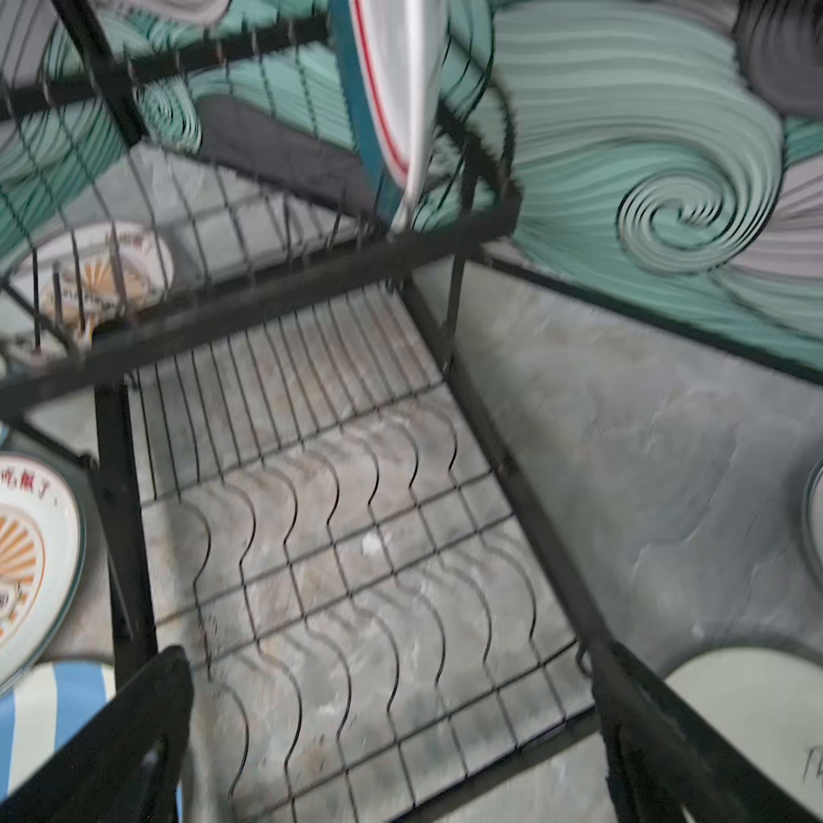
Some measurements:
How far would the fingers have to move in a straight line to touch the dish rack at pixel (382, 649)? Roughly is fine.

Right now, the dish rack at pixel (382, 649) is 27 centimetres from the gripper tips.

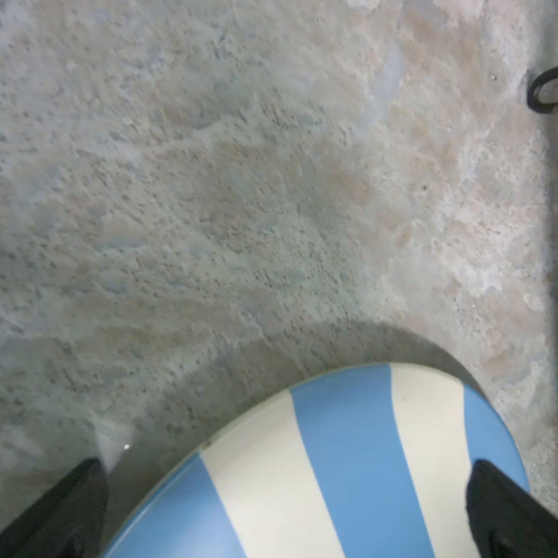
How far would the fingers have to move in a straight line to touch the striped plate at pixel (321, 492)? Roughly is fine.

Right now, the striped plate at pixel (321, 492) is 3 centimetres from the gripper tips.

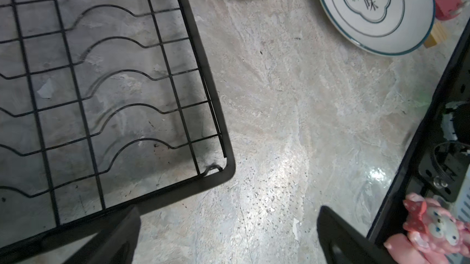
How far would the fingers have to move in a straight line to touch the dish rack at pixel (58, 143)? Roughly is fine.

Right now, the dish rack at pixel (58, 143) is 20 centimetres from the gripper tips.

